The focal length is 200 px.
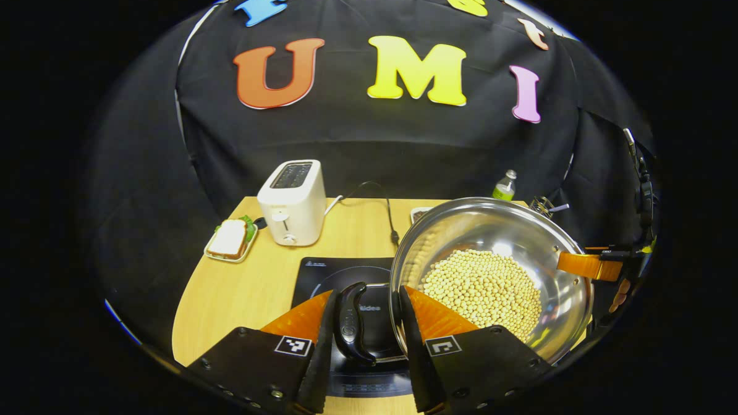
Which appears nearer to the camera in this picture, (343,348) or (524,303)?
(343,348)

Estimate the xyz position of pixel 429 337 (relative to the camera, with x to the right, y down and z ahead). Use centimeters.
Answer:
(2.7, 6.6, 6.7)

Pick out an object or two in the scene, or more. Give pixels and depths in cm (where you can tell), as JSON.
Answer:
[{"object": "desk", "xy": [240, 290], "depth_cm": 31.6}, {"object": "sandwich plate", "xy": [229, 241], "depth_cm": 38.9}, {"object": "white toaster", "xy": [292, 201], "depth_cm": 37.0}, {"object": "induction cooktop", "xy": [352, 278]}, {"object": "pot", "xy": [493, 271], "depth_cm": 19.4}]

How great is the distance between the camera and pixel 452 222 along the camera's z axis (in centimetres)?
20.3

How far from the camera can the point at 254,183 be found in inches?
26.06

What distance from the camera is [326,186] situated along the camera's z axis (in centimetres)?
69.3

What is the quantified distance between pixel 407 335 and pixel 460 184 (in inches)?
30.26

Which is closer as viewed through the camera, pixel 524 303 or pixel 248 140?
pixel 524 303

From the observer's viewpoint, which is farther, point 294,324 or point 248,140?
point 248,140

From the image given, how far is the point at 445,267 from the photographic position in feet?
0.651

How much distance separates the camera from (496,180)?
69.8 centimetres

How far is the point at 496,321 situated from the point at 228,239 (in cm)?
54.3

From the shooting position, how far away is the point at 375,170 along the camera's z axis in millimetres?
669

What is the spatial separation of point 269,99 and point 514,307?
77.2 cm

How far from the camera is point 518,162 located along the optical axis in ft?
2.046

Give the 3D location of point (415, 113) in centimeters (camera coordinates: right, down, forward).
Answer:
(14.5, -34.0, 54.9)

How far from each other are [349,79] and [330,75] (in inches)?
2.35

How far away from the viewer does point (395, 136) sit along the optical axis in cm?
59.6
